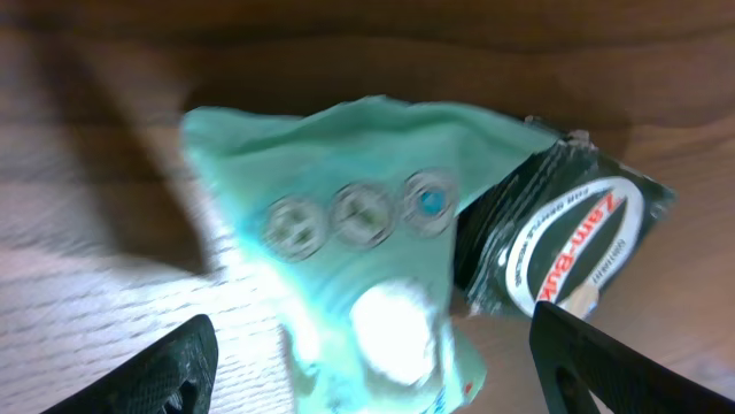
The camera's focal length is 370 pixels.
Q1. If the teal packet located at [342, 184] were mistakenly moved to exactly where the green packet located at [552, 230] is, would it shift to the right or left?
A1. Right

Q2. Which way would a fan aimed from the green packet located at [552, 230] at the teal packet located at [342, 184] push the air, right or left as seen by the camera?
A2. Left

